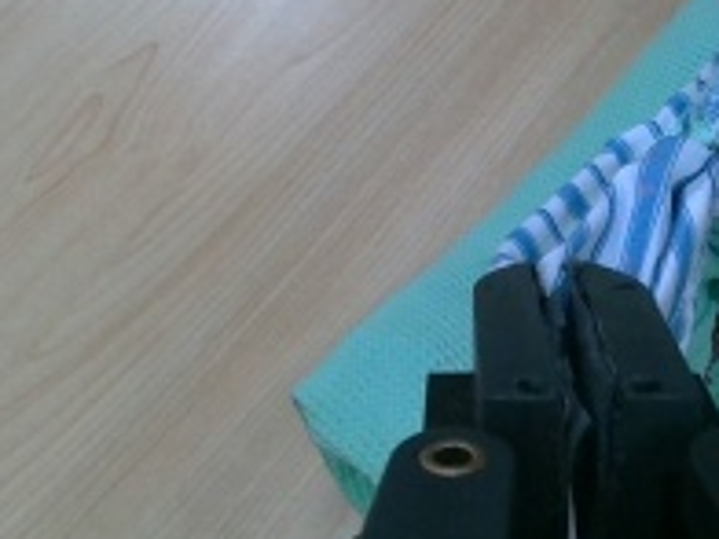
1. Please report how much more distance separates the camera from point [610, 1] than from point [486, 372]. Roughly is fine.
about 16 cm
2. How far is it from point [42, 342] over to point [434, 192]? Roughly is fine.
about 12 cm
3. how far point [684, 306] from point [486, 372]
Roughly is fine.
about 5 cm
4. For the log: distance between point [610, 1] and point [453, 9]? Roughly is fine.
about 5 cm
